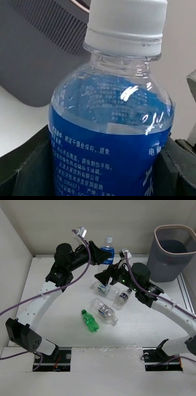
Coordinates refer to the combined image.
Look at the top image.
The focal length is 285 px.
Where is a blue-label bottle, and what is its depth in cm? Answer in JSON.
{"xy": [114, 130], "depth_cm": 10.0}
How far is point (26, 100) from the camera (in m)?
0.661
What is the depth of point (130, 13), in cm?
10.4
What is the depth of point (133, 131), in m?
0.102
